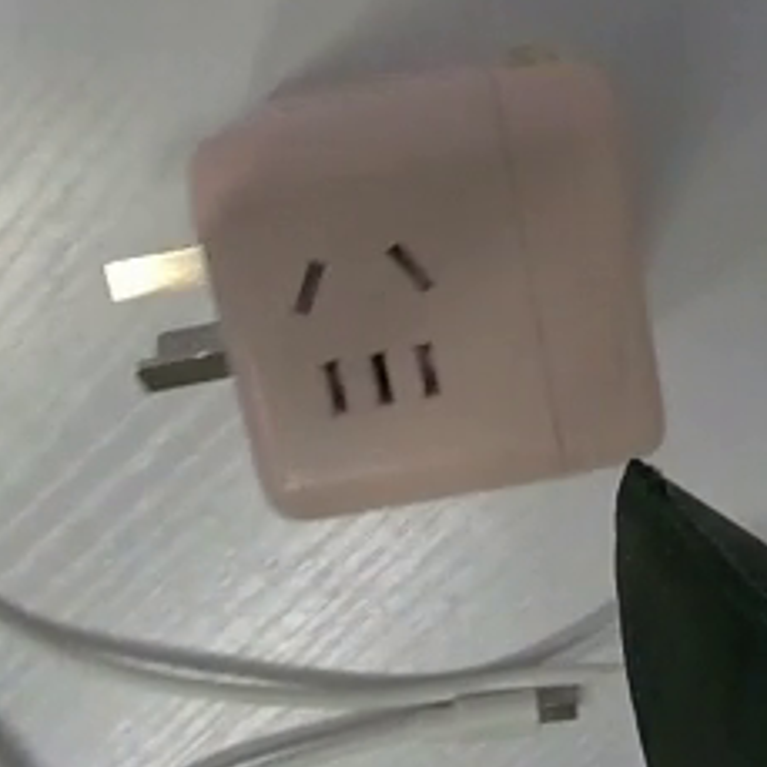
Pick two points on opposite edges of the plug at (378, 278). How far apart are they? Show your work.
Real size ≈ 5.7 cm
Endpoints: (345, 90), (416, 495)
Apparent size = √((416 − 345)² + (495 − 90)²) = 411 px
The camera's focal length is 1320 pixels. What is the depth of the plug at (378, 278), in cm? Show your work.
Distance from the camera = focal length × real size ÷ apparent size = 1320 × 5.7 ÷ 411 = 18.3 cm
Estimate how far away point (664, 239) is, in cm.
22.9
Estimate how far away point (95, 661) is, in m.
0.258
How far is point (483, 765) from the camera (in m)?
0.260
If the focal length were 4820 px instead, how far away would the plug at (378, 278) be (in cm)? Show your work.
Distance from the camera = focal length × real size ÷ apparent size = 4820 × 5.7 ÷ 411 = 66.8 cm
